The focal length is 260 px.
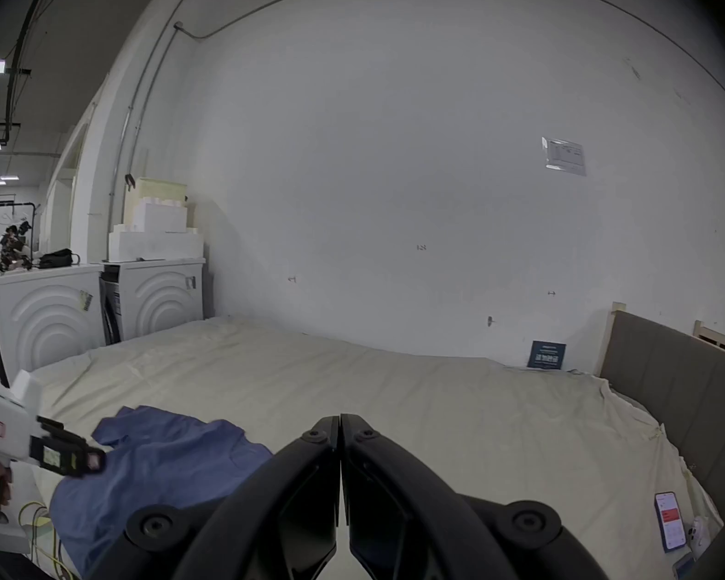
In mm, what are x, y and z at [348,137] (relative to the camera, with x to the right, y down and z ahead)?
(-60, -761, 1168)

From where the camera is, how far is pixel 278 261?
135.0cm

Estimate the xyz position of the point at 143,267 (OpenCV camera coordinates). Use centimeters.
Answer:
(-107.5, -12.9, 98.5)

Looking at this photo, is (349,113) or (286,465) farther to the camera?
(349,113)

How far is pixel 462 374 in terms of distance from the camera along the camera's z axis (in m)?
0.877

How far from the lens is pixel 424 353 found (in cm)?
114.7

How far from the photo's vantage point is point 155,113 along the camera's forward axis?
140.5 centimetres

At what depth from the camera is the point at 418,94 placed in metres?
1.040

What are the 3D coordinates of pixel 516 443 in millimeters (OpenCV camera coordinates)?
(369, 350, 474)

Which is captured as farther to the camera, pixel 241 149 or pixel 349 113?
pixel 241 149

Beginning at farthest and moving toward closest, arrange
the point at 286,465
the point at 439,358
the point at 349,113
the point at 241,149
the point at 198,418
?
the point at 241,149 → the point at 349,113 → the point at 439,358 → the point at 198,418 → the point at 286,465

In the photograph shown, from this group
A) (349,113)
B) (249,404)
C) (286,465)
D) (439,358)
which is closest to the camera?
(286,465)

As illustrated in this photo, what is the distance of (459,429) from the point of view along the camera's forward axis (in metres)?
0.550

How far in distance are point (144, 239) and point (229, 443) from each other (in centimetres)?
116.7

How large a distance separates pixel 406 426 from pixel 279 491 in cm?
59.4

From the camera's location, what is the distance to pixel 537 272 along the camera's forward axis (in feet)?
3.189

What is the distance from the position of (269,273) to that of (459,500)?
1435 millimetres

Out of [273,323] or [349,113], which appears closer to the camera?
[349,113]

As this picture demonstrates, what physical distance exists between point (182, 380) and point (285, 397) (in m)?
0.329

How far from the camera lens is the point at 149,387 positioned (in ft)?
1.767

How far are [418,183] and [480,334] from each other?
71.4 cm

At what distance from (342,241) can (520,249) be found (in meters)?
0.806

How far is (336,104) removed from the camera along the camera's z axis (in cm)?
116.7
